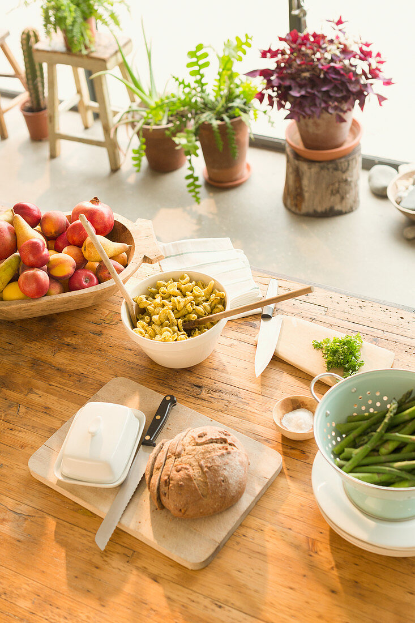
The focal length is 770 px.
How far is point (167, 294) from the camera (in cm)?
141.2
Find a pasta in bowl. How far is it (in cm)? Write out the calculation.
Position in the image: (172, 315)
Opposite edges: (144, 352), (213, 278)
Size in pixels = √((213 - 144)² + (352 - 278)²) = 101 px
Real size ≈ 18.0 cm
Depth = focal length × real size / size in pixels = 770 × 18.0 / 101 = 137.2 cm
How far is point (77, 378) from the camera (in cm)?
143.9
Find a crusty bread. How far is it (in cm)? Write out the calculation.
Position in the image: (198, 472)
Opposite edges: (150, 492), (245, 452)
Size in pixels = √((245 - 150)² + (492 - 452)²) = 103 px
Real size ≈ 15.6 cm
Depth = focal length × real size / size in pixels = 770 × 15.6 / 103 = 116.6 cm
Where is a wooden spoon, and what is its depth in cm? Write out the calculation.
Position in the image: (247, 307)
Opposite edges: (183, 326), (313, 287)
Size in pixels = √((313 - 183)² + (326 - 287)²) = 136 px
Real size ≈ 22.9 cm
Depth = focal length × real size / size in pixels = 770 × 22.9 / 136 = 129.7 cm
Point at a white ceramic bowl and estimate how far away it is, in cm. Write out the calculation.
Position in the image: (182, 347)
Opposite edges: (155, 274), (189, 367)
Size in pixels = √((189 - 155)² + (367 - 274)²) = 99 px
Real size ≈ 17.4 cm
Depth = focal length × real size / size in pixels = 770 × 17.4 / 99 = 135.3 cm
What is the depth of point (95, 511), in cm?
121.7
